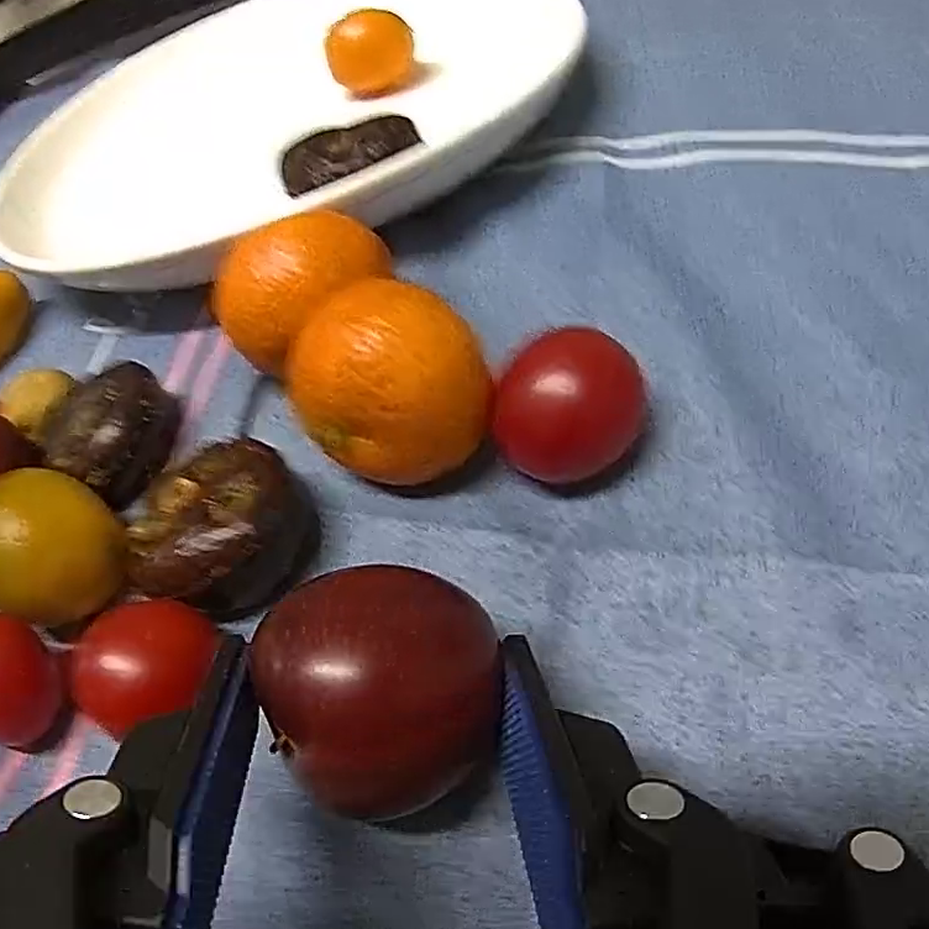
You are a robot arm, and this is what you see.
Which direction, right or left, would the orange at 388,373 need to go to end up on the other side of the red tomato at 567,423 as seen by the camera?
right
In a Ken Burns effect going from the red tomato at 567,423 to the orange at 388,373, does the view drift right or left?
left
